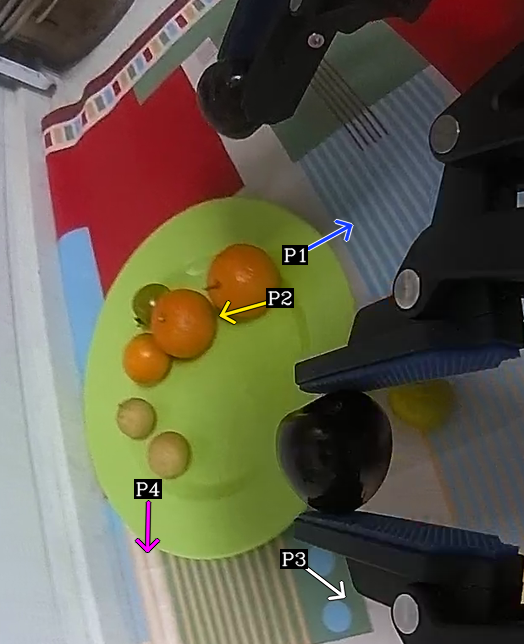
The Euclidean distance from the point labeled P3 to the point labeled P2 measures 0.178 m.
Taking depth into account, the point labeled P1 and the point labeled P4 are 0.238 m apart.
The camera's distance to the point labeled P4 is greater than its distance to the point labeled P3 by 0.076 m.
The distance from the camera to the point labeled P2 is 0.322 m.
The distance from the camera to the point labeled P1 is 0.286 m.
